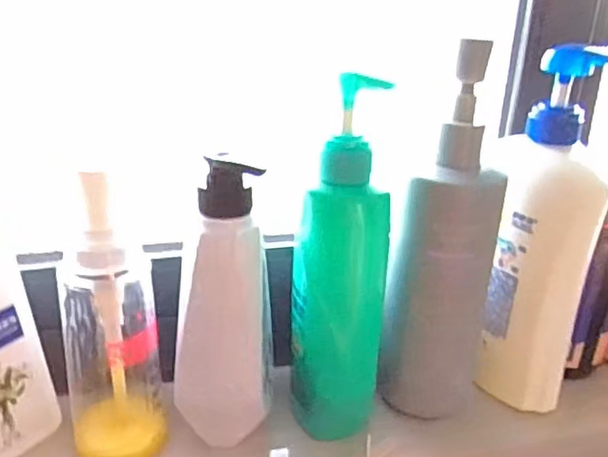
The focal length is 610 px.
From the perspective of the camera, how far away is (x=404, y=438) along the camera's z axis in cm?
46.2

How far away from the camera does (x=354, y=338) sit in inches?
16.16

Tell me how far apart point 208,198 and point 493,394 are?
0.901ft

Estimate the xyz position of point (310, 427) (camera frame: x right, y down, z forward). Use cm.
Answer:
(0.5, 14.4, 43.9)

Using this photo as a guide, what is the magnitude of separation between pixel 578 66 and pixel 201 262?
281mm

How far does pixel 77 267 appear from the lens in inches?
14.48

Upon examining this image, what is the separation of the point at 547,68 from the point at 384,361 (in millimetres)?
240

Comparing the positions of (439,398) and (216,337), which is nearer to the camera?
(216,337)

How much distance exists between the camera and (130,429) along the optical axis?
41.5cm

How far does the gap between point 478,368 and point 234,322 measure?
0.202 meters

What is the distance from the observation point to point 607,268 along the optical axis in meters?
0.476

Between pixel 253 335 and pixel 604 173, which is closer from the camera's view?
pixel 253 335

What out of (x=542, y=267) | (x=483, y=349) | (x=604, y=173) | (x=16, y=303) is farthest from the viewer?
(x=604, y=173)

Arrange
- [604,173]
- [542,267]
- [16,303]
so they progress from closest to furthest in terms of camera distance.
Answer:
[16,303] → [542,267] → [604,173]

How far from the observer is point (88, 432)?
410mm

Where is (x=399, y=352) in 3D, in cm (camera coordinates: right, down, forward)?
(7.2, 9.3, 45.9)

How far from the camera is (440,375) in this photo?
1.502 feet

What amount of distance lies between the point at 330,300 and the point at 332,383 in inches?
2.42

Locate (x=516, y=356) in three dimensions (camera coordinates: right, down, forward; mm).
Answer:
(162, 97, 462)

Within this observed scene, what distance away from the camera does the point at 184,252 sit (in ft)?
1.273

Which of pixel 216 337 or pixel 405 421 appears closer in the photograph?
pixel 216 337

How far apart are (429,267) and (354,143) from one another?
115 millimetres

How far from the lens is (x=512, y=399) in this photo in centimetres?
46.9
